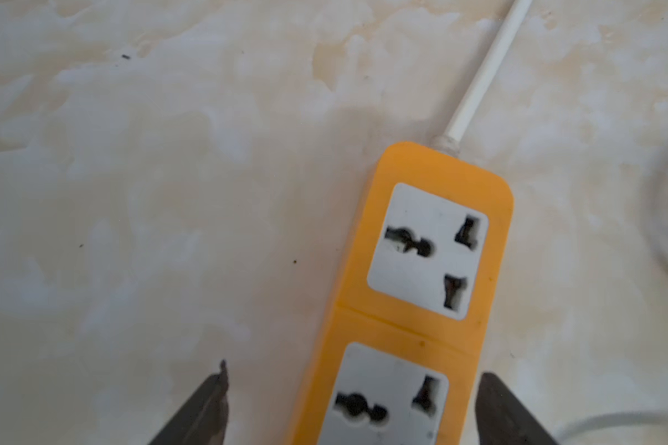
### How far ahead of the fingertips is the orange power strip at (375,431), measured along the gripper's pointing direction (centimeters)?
Around 0.6cm to go.

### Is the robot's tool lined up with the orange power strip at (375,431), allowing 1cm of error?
No.

